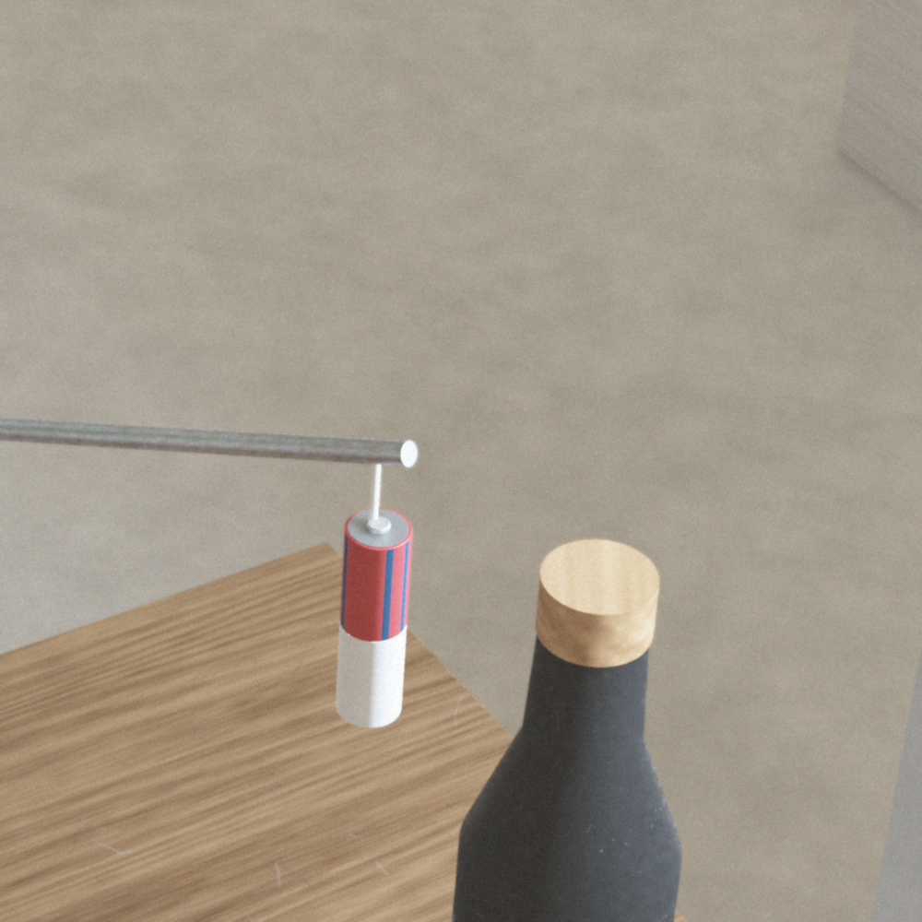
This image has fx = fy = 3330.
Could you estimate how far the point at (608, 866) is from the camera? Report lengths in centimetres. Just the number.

86.2

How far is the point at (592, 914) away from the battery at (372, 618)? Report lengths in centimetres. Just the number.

18.8

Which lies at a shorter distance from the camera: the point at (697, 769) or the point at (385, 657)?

point at (385, 657)

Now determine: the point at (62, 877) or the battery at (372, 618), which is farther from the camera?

point at (62, 877)

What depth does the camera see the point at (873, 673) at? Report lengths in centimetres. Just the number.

251.1

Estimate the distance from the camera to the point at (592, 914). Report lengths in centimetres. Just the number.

86.5

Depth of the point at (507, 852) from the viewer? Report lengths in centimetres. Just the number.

86.7

